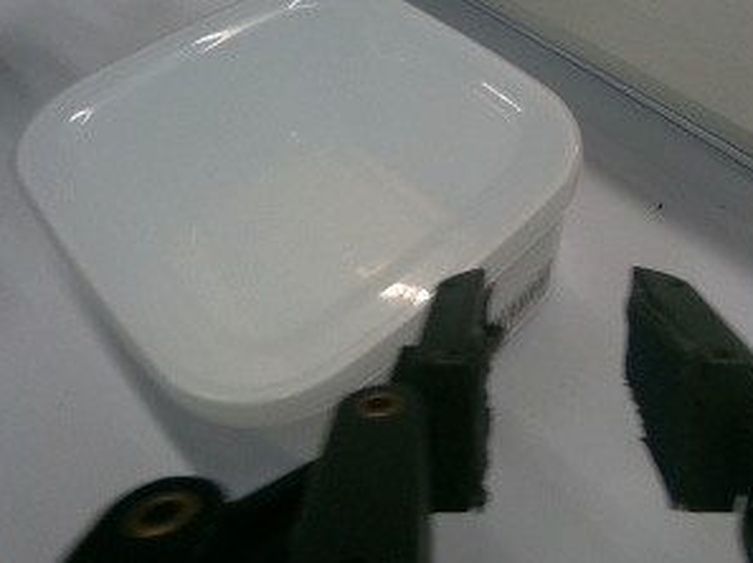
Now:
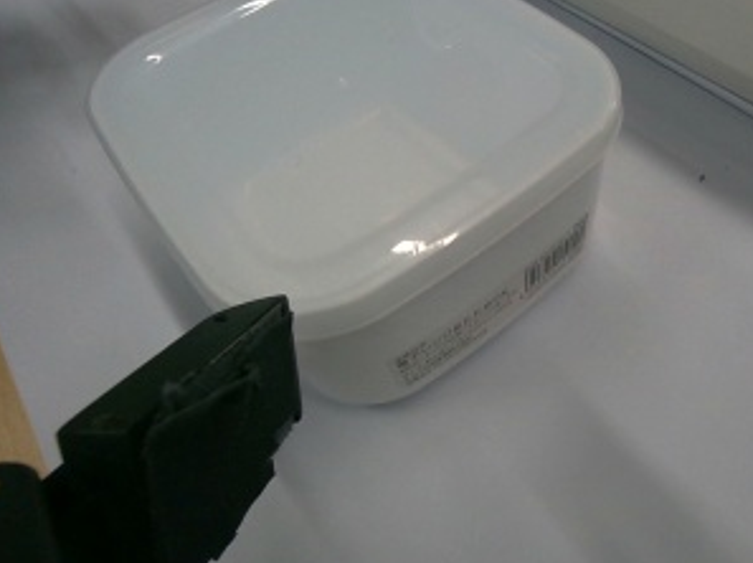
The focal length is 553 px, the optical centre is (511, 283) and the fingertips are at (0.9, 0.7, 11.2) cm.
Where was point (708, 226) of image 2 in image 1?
[667, 256]
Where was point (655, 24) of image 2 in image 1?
[607, 48]
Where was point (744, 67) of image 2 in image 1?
[696, 94]
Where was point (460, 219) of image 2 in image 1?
[444, 274]
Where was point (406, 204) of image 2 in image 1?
[383, 259]
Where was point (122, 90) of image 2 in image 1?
[55, 154]
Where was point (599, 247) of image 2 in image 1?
[563, 280]
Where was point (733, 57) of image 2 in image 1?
[686, 83]
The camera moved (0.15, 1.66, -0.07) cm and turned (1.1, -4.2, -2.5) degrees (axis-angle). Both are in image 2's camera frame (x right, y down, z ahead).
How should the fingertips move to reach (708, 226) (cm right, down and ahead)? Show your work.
Match in image 1: (667, 256)
Lens distortion: small
Without the rotation = (667, 256) rotated by (-1.1, 4.2, 2.5) degrees = (712, 274)
Shift in y = 274 − 226 = 48 px
Pixels from centre = 274 − 283 = -9 px
Depth = (focal length × move down − pixels from centre × move ahead) ÷ shift = (553 × 1.66 − (-9) × (-0.07)) ÷ 48 = (917.98 − 0.63) ÷ 48 = 917.35 ÷ 48 = 19.1 cm
Right of the camera = (x − centre x) × depth ÷ focal length = (708 − 511) × 19.1 ÷ 553 = 6.8 cm
Down from the camera = (y − centre y) × depth ÷ focal length = (226 − 283) × 19.1 ÷ 553 = -2.0 cm
From the fingertips = (right, down, depth) − fingertips = (6.8, -2.0, 19.1) − (0.9, 0.7, 11.2) = (5.9, -2.7, 7.9) cm
Would closing now pinch that exact spot? no
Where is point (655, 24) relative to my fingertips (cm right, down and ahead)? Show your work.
Match in image 1: (607, 48)
Lens distortion: small
Without the rotation = (607, 48) rotated by (-1.1, 4.2, 2.5) degrees = (659, 62)
Shift in y = 62 − 24 = 38 px
Pixels from centre = 62 − 283 = -221 px
Depth = (focal length × move down − pixels from centre × move ahead) ÷ shift = (553 × 1.66 − (-221) × (-0.07)) ÷ 38 = (917.98 − 15.47) ÷ 38 = 902.51 ÷ 38 = 23.8 cm
Right of the camera = (x − centre x) × depth ÷ focal length = (655 − 511) × 23.8 ÷ 553 = 6.2 cm
Down from the camera = (y − centre y) × depth ÷ focal length = (24 − 283) × 23.8 ÷ 553 = -11.1 cm
From the fingertips = (right, down, depth) − fingertips = (6.2, -11.1, 23.8) − (0.9, 0.7, 11.2) = (5.3, -11.8, 12.6) cm
Would closing now pinch that exact spot? no
